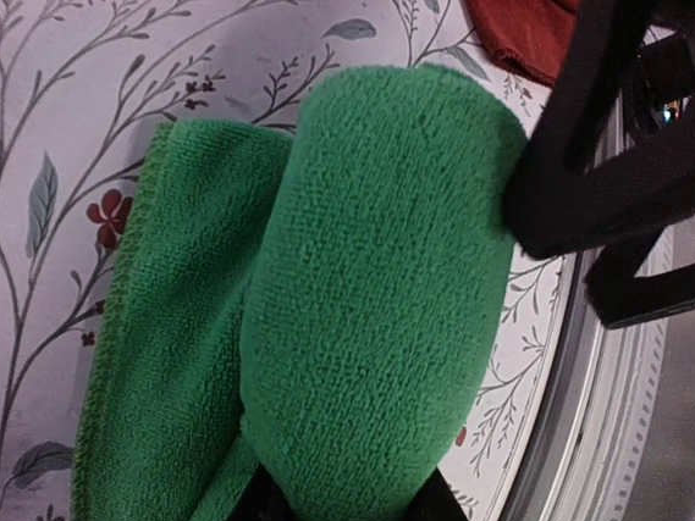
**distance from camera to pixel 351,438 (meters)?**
approx. 0.063 meters

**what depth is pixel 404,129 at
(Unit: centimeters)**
approx. 6.5 centimeters

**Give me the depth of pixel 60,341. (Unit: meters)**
approx. 0.091 meters

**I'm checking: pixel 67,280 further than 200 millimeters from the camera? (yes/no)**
no

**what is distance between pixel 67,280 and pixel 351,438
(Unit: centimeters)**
approx. 8.5 centimeters

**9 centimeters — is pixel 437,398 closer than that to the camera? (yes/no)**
yes

